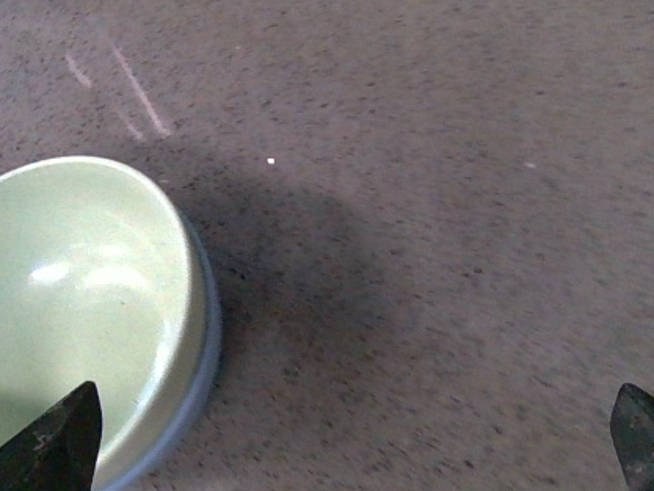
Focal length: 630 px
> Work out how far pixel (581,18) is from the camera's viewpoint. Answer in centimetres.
30.0
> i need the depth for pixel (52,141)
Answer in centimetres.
32.5
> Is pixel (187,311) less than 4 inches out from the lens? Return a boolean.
false
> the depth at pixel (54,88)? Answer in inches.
13.3
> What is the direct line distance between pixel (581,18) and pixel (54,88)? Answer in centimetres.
27.3
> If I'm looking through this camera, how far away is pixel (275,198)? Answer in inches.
11.4
